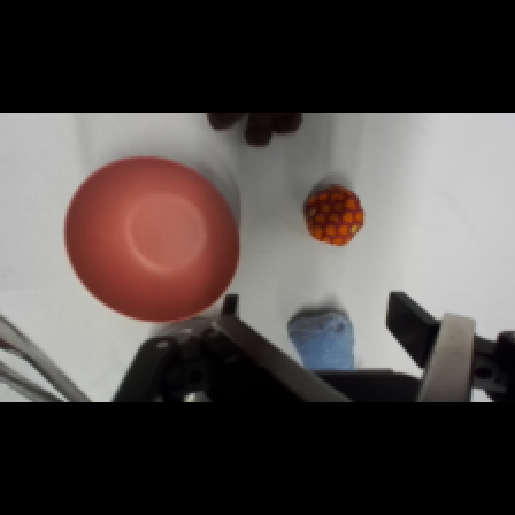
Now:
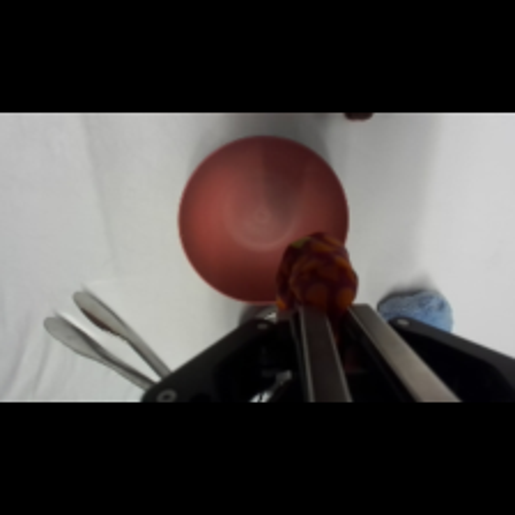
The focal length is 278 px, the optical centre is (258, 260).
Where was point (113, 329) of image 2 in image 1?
[9, 343]
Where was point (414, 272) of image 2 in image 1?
[322, 293]
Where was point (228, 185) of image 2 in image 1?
[131, 200]
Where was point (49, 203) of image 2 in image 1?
out of view
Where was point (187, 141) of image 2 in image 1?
[87, 154]
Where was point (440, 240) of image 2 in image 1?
[344, 263]
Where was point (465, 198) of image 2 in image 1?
[365, 225]
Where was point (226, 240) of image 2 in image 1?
[130, 255]
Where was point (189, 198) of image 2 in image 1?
[78, 213]
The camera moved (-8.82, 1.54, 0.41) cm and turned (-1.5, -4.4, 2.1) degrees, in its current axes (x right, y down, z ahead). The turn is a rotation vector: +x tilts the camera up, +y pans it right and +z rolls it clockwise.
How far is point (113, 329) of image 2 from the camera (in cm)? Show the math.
In image 1: (9, 343)
Lens distortion: small
Without the rotation = (9, 343) rotated by (1.5, 4.4, -2.1) degrees = (49, 338)
Parallax in x = 49 - 113 = -64 px
Pixels from centre = 49 - 258 = -209 px
Depth = (focal length * move right - pixels from centre * move ahead) / parallax = (278 * (-8.82) - (-209) * 0.41) / (-64) = (-2451.96 - (-85.69)) / (-64) = -2366.27 / (-64) = 37.0 cm
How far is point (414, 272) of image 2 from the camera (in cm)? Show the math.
In image 1: (322, 293)
Lens distortion: small
Without the rotation = (322, 293) rotated by (1.5, 4.4, -2.1) degrees = (346, 283)
Parallax in x = 346 - 414 = -68 px
Pixels from centre = 346 - 258 = 88 px
Depth = (focal length * move right - pixels from centre * move ahead) / parallax = (278 * (-8.82) - 88 * 0.41) / (-68) = (-2451.96 - 36.08) / (-68) = -2488.04 / (-68) = 36.6 cm
